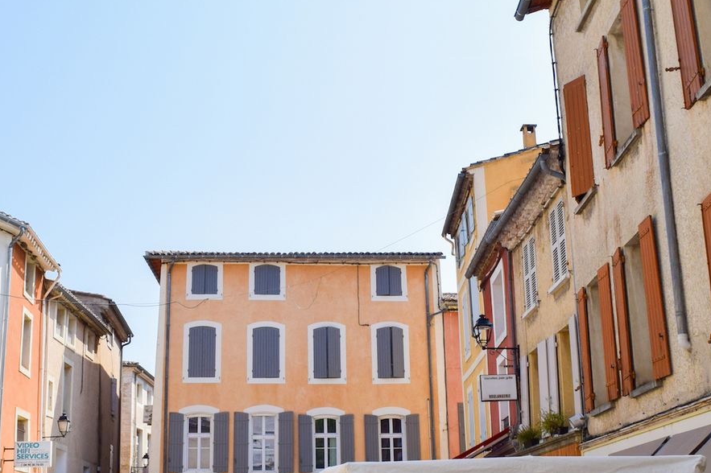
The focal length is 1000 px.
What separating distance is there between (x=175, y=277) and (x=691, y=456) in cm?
2986

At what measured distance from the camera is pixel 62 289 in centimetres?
2860

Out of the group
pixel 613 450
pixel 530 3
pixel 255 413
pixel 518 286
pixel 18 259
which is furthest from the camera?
pixel 255 413

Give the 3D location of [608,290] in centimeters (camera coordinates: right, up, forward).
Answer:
(337, -73, 1354)

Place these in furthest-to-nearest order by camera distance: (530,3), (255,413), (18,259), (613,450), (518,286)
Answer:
1. (255,413)
2. (18,259)
3. (518,286)
4. (530,3)
5. (613,450)

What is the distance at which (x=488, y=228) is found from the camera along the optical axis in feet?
71.3

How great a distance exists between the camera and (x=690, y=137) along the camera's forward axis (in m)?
10.8

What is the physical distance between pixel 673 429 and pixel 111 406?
105ft

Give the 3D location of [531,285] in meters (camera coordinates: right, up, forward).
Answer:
(3.44, -0.98, 19.75)

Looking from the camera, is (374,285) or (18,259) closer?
(18,259)

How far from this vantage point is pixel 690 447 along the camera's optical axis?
31.4 feet

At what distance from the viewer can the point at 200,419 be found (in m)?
35.0

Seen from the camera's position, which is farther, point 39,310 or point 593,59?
point 39,310

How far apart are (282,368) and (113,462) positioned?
9091 millimetres

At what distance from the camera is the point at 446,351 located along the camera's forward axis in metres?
37.0

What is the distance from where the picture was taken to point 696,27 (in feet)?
35.0

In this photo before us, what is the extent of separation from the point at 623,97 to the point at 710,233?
3.88 metres

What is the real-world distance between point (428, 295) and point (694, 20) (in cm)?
2713

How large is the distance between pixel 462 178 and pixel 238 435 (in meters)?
13.9

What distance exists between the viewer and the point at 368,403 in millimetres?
35934

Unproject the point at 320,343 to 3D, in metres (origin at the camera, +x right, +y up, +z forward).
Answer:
(-1.27, -3.94, 36.47)

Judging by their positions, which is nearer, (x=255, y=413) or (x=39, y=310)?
(x=39, y=310)

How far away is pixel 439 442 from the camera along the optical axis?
1407 inches
